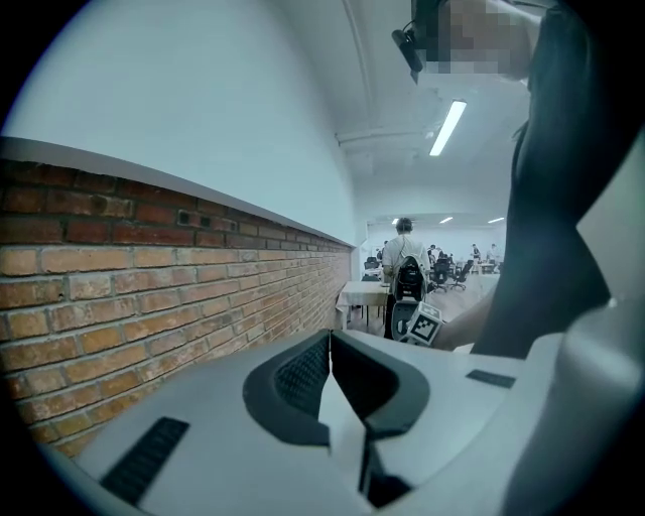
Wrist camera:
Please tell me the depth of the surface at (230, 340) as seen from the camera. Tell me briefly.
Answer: The z-distance from the camera to the surface at (230, 340) is 49.0 centimetres.
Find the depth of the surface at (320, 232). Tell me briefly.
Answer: The surface at (320, 232) has a depth from the camera of 114.6 centimetres.
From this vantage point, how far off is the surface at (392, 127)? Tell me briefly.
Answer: The surface at (392, 127) is at a depth of 152.0 centimetres.
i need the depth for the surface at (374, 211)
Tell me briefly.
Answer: The estimated depth of the surface at (374, 211) from the camera is 318.3 centimetres.
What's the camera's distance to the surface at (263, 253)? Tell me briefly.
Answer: The distance between the lens and the surface at (263, 253) is 71.5 centimetres.
